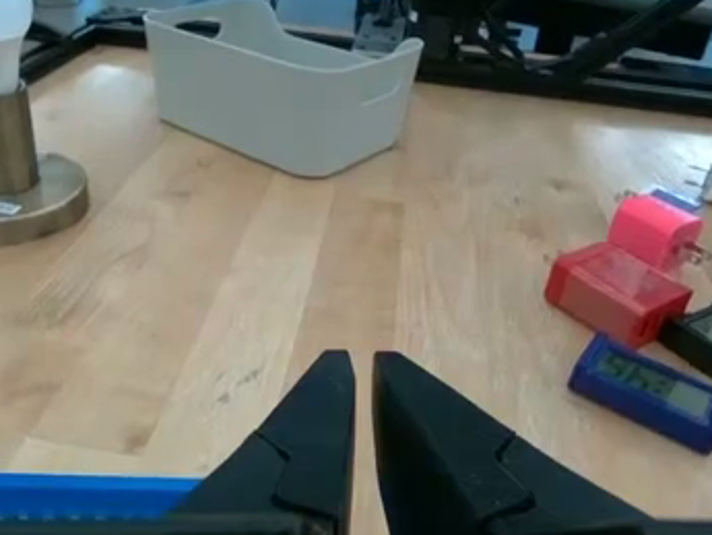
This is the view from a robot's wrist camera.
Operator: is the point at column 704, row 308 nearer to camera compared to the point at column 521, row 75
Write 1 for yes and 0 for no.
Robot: 1
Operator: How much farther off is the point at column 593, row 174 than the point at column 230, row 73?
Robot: The point at column 593, row 174 is 7.9 cm farther back.
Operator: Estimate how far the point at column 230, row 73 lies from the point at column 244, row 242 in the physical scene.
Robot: Roughly 14.7 cm in a straight line.
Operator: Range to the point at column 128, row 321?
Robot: That's 33.3 cm.
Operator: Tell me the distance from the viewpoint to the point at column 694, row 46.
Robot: 88.1 cm.
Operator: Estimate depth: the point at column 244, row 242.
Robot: It's 40.7 cm away.
